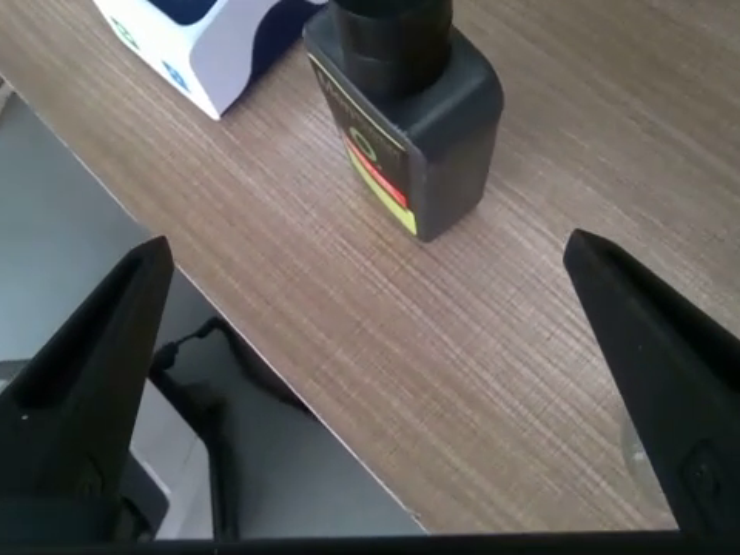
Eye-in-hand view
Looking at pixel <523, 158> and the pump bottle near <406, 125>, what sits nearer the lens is the pump bottle near <406, 125>.
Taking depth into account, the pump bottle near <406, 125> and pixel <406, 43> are 0.9 inches apart.
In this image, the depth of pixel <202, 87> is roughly 9.4 inches.
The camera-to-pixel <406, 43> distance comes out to 5.3 inches.
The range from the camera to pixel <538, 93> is 10.0 inches.
